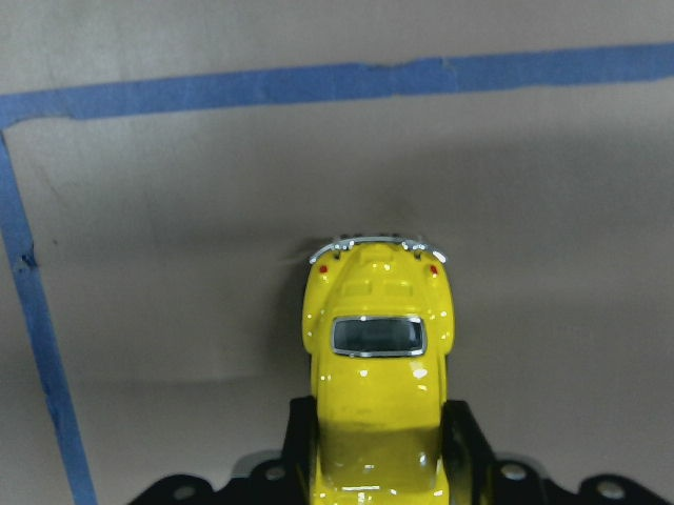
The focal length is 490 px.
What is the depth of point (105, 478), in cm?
19.6
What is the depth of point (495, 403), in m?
0.172
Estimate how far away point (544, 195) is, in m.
0.151
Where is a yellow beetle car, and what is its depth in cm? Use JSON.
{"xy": [377, 315], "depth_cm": 13.9}
